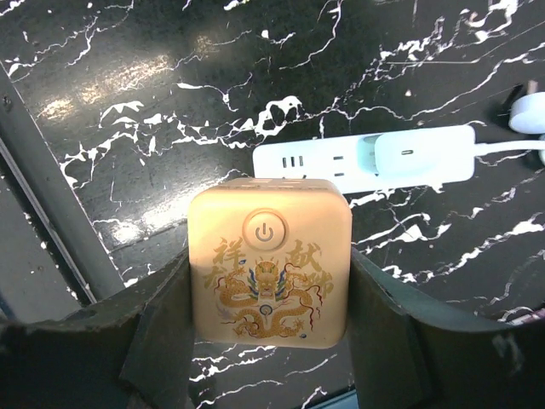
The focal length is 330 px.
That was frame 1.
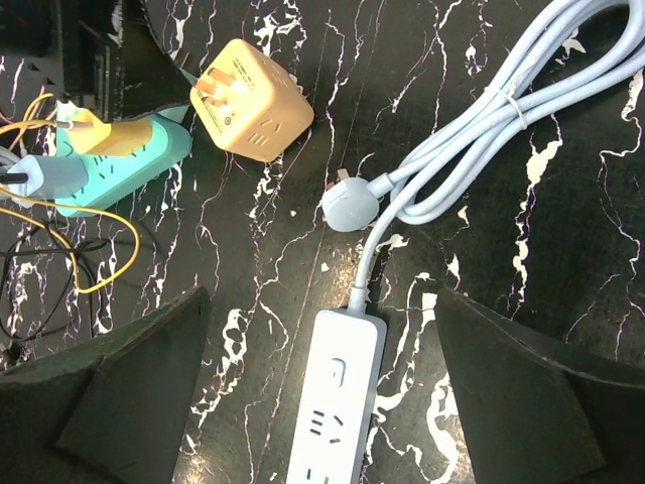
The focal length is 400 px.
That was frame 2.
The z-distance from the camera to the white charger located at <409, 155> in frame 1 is 215 mm.
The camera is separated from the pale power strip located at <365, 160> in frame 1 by 251 mm.
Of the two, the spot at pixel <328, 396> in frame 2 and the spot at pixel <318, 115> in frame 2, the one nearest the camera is the spot at pixel <328, 396> in frame 2.
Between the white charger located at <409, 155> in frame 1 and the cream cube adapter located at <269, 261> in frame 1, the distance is 145 mm.
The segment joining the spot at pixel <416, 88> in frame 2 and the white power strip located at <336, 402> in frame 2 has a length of 214 mm.
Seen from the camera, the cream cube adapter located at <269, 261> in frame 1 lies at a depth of 111 mm.
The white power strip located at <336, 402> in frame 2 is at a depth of 251 mm.
